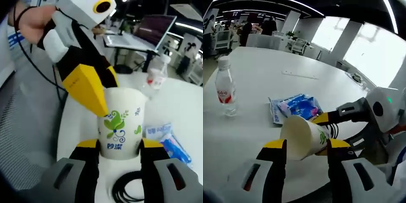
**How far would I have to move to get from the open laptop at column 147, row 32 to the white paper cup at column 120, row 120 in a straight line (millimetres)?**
It comes to 576 mm.

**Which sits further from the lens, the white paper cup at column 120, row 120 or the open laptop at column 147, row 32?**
The open laptop sits farther back.

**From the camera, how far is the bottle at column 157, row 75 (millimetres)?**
Close to 222 mm.

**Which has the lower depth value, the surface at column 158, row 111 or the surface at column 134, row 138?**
Going with the surface at column 134, row 138.

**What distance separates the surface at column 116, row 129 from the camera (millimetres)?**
Approximately 88 mm.

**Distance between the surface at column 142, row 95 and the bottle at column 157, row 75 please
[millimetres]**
Approximately 182 mm.

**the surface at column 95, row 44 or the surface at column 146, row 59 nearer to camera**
That's the surface at column 95, row 44.

